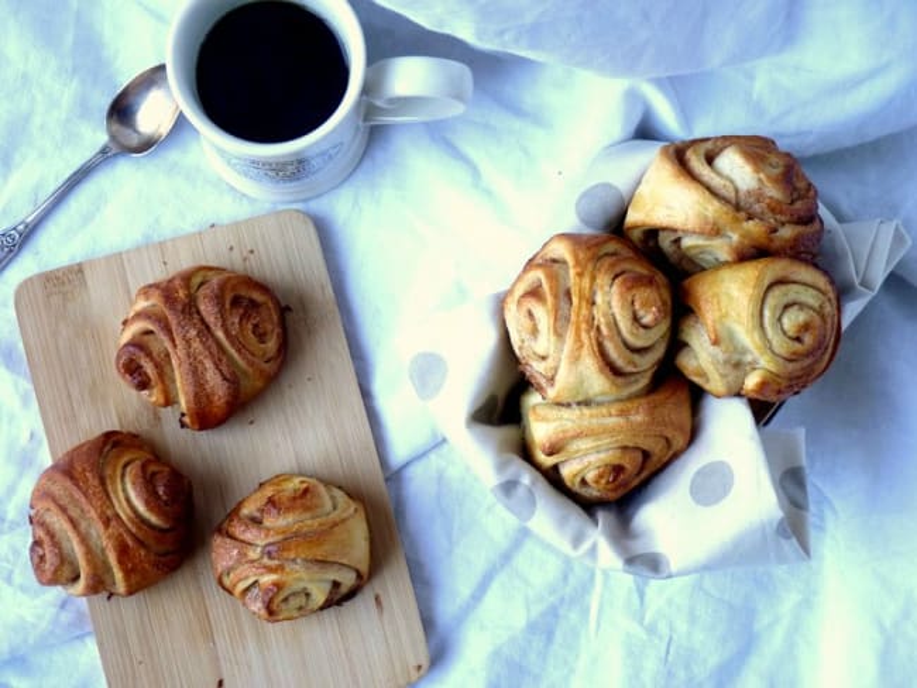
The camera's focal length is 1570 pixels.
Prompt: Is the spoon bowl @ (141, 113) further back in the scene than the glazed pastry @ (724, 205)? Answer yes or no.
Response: yes

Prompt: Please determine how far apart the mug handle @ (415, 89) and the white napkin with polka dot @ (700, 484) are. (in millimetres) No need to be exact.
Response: 225mm

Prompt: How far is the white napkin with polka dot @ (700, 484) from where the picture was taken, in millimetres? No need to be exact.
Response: 716mm

